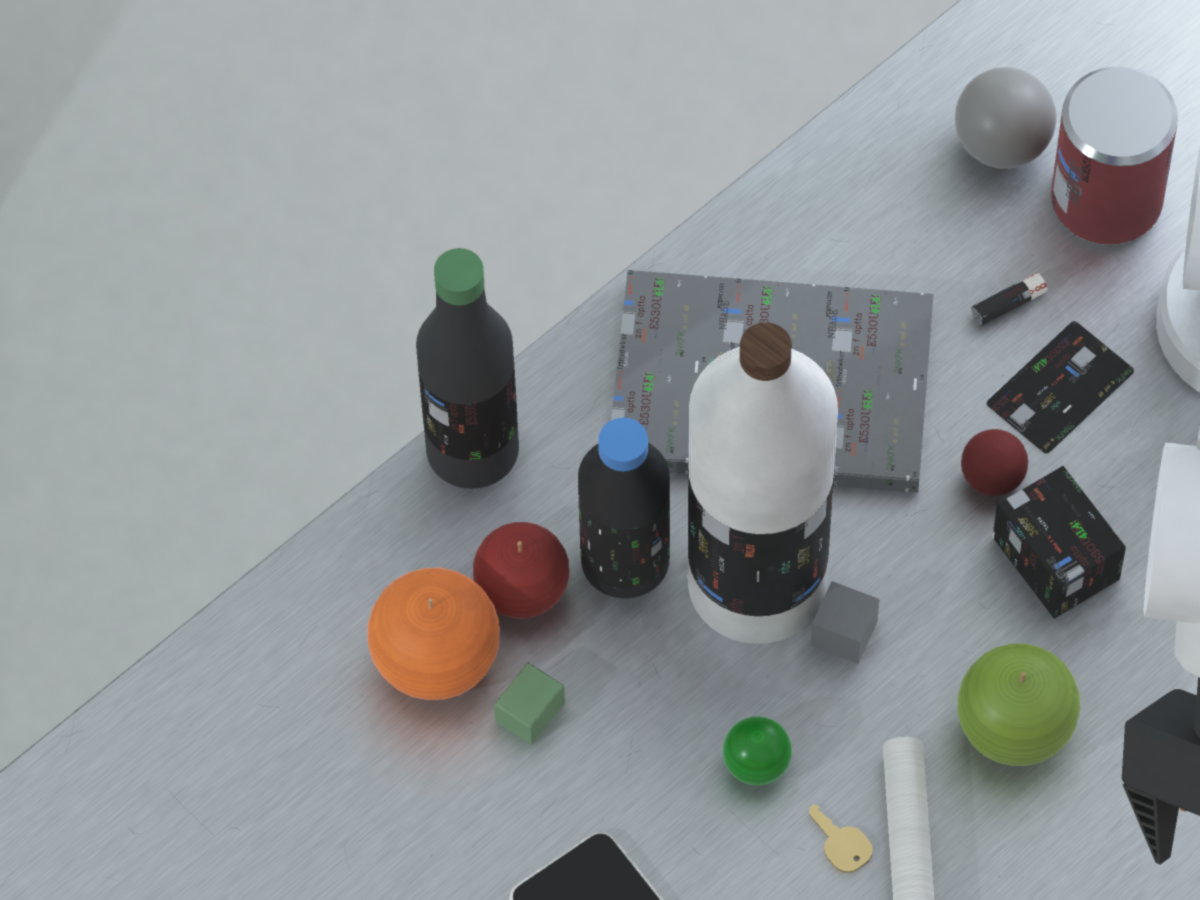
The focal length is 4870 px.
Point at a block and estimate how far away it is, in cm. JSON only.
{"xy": [844, 622], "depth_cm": 303.1}
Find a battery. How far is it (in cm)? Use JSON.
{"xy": [1009, 299], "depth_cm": 315.7}
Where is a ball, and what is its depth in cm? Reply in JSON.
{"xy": [994, 462], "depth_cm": 307.2}
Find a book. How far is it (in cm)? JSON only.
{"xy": [820, 325], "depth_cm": 314.6}
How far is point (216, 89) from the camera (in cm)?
435.6
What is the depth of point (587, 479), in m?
2.98
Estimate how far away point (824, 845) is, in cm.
299.3
